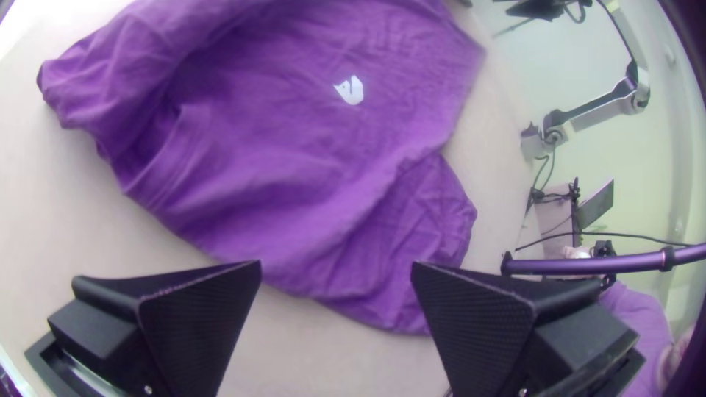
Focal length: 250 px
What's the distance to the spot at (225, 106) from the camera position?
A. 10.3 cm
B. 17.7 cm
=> B
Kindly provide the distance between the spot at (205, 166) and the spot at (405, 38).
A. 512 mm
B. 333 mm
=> B
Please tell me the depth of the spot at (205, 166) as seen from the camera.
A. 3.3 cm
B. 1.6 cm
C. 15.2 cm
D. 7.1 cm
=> C
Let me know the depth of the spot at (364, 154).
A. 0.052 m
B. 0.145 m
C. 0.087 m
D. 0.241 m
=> D
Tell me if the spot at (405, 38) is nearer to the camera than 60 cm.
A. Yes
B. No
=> A
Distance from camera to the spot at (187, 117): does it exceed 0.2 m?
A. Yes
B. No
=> B
